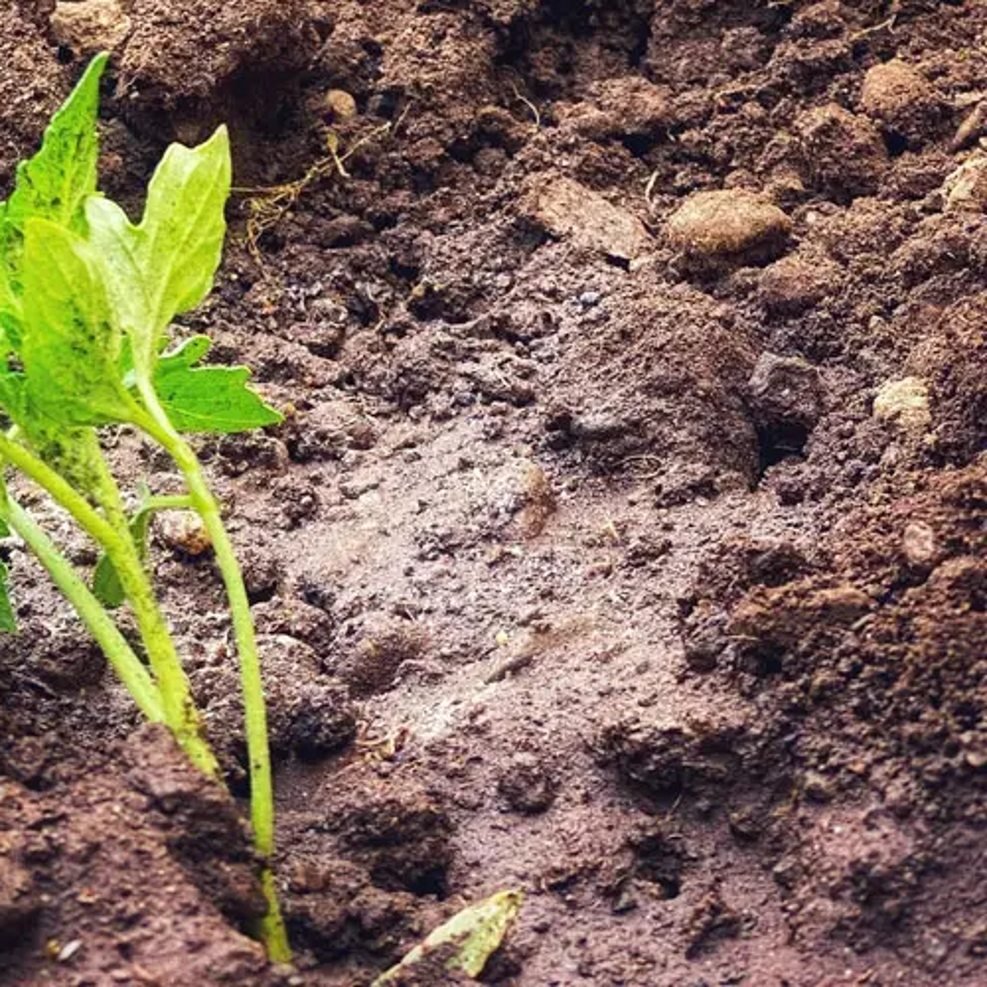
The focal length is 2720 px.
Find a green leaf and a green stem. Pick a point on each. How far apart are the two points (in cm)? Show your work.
Green leaf: at (44, 196), depth ~ 51.0 cm
Green stem: at (245, 666), depth ~ 50.7 cm
Gap across the image ~ 9.6 cm
Depth gap = 51.0 - 50.7 = 0.3 cm
Straight-line distance = sqrt(gap across the image**2 + depth gap**2) = sqrt(9.6**2 + 0.3**2) = 9.6 cm
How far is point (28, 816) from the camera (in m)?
0.493
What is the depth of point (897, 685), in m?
0.503
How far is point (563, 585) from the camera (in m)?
0.587
